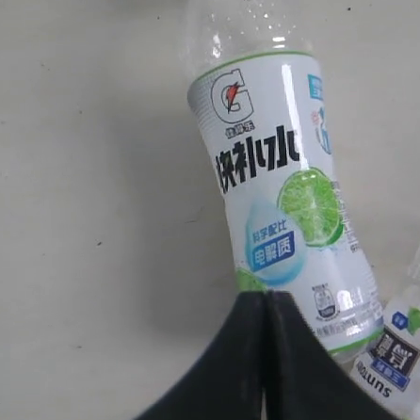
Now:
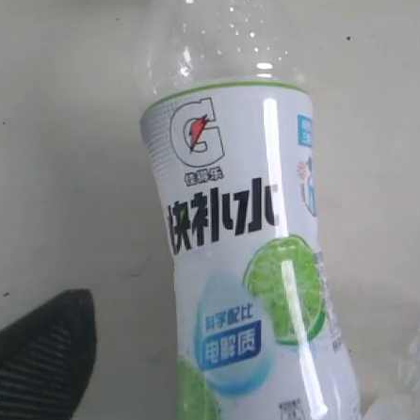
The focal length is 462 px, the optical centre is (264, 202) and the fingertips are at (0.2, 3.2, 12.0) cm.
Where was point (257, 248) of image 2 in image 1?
[285, 179]
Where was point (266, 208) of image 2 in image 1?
[290, 148]
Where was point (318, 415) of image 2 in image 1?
[343, 294]
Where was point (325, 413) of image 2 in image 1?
[348, 293]
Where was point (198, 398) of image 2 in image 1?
[253, 292]
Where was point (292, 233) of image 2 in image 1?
[311, 166]
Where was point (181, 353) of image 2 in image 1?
[237, 264]
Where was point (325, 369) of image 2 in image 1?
[345, 263]
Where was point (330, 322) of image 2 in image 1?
[347, 232]
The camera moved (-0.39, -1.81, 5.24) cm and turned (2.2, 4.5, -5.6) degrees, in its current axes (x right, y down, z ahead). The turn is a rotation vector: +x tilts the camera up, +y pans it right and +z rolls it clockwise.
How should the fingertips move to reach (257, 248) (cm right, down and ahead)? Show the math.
Match in image 1: (285, 179)
Lens distortion: small
With the camera's turn undone = (285, 179) rotated by (-2.2, -4.5, 5.6) degrees = (250, 197)
Parallax in y = 197 − 248 = -51 px
Pixels from centre = 197 − 202 = -5 px
Depth = (focal length × move down − pixels from centre × move ahead) / parallax = (462 × (-1.81) − (-5) × 5.24) / (-51) = (-836.22 − (-26.2)) / (-51) = -810.02 / (-51) = 15.9 cm
Right of the camera = (x − centre x) × depth / focal length = (257 − 264) × 15.9 / 462 = -0.2 cm
Down from the camera = (y − centre y) × depth / focal length = (248 − 202) × 15.9 / 462 = 1.6 cm
From the fingertips = (right, down, depth) − fingertips = (-0.2, 1.6, 15.9) − (0.2, 3.2, 12.0) = (-0.4, -1.6, 3.9) cm
Between the fingers? no
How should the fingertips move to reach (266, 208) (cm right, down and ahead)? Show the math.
Match in image 1: (290, 148)
Lens distortion: small
With the camera's turn undone = (290, 148) rotated by (-2.2, -4.5, 5.6) degrees = (258, 167)
Parallax in y = 167 − 208 = -41 px
Pixels from centre = 167 − 202 = -35 px
Depth = (focal length × move down − pixels from centre × move ahead) / parallax = (462 × (-1.81) − (-35) × 5.24) / (-41) = (-836.22 − (-183.4)) / (-41) = -652.82 / (-41) = 15.9 cm
Right of the camera = (x − centre x) × depth / focal length = (266 − 264) × 15.9 / 462 = 0.1 cm
Down from the camera = (y − centre y) × depth / focal length = (208 − 202) × 15.9 / 462 = 0.2 cm
From the fingertips = (right, down, depth) − fingertips = (0.1, 0.2, 15.9) − (0.2, 3.2, 12.0) = (-0.1, -3.0, 3.9) cm
Between the fingers? no
